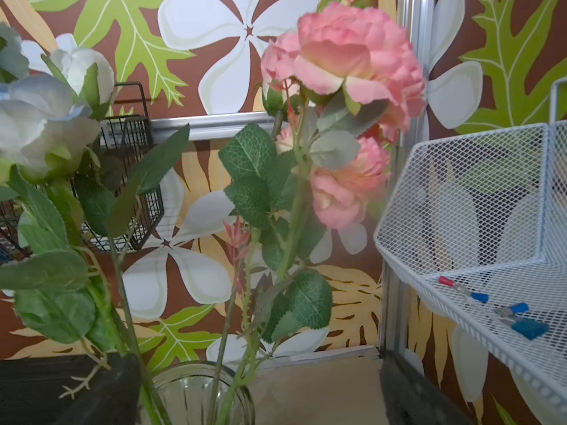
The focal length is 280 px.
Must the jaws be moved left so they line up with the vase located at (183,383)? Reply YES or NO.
YES
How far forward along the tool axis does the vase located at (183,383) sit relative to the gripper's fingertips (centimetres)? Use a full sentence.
Only counting the approach direction, the vase located at (183,383) is forward of the fingertip plane by 7.0 centimetres.
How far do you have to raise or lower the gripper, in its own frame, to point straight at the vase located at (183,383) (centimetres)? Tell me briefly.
The gripper should go 11.4 centimetres down.
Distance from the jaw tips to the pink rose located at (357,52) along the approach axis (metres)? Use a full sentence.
Only counting the approach direction, the pink rose located at (357,52) is forward of the fingertip plane by 0.074 metres.
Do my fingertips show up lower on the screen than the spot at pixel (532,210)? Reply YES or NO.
YES.
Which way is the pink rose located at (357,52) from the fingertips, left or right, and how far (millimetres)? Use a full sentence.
For the fingers to line up with the pink rose located at (357,52), the hand should shift 41 millimetres right.
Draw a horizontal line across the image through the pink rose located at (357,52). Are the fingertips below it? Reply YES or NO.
YES.
